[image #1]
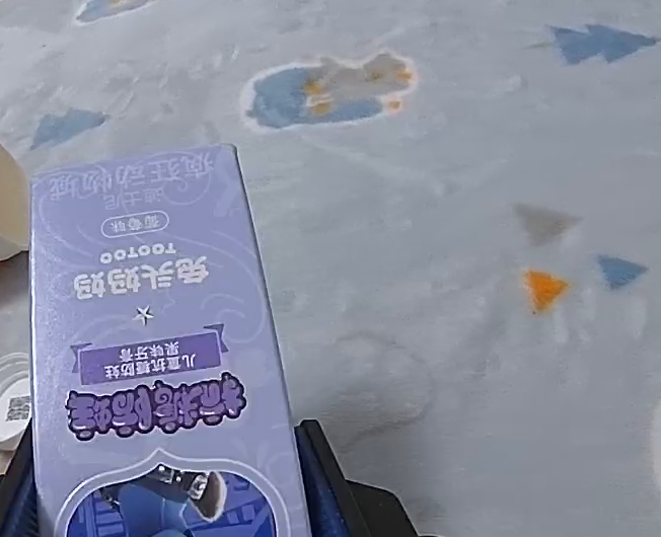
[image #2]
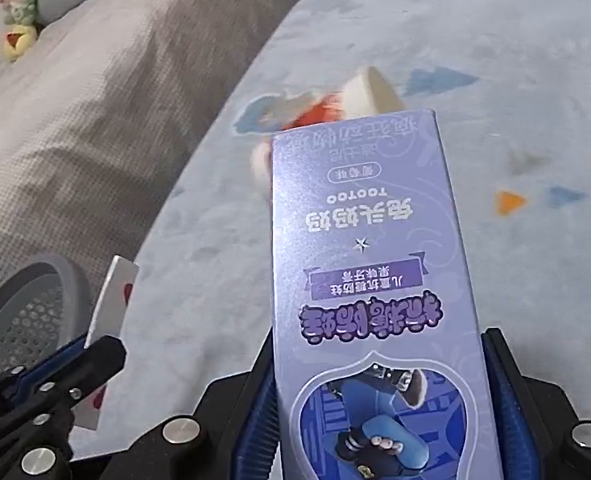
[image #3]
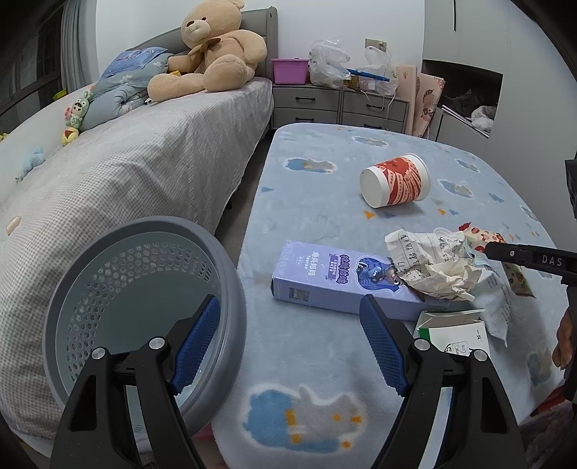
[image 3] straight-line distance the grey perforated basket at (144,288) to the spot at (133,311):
5.0 centimeters
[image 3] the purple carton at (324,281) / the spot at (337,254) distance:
3.0 centimeters
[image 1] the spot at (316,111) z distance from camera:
28.7 centimeters
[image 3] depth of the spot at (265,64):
112.4 centimeters
